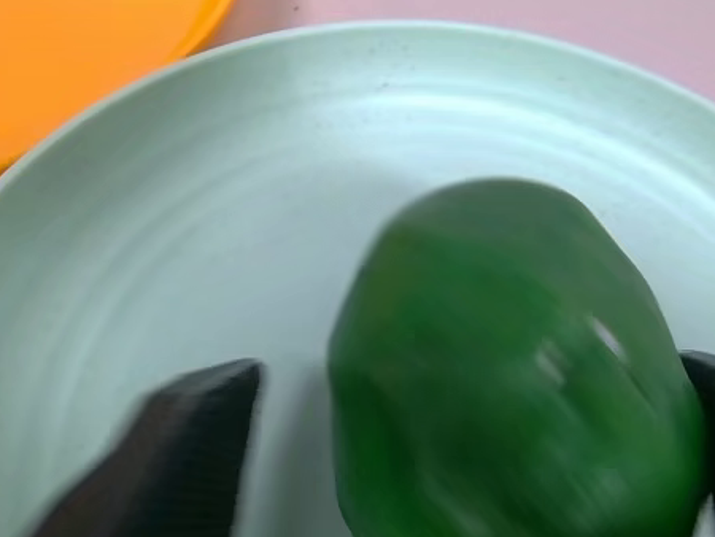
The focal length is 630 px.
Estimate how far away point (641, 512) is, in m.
0.07
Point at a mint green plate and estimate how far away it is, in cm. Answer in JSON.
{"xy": [115, 247], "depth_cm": 12.5}
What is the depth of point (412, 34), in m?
0.15
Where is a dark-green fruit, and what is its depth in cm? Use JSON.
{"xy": [518, 420], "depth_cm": 7.2}
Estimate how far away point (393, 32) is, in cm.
15.0
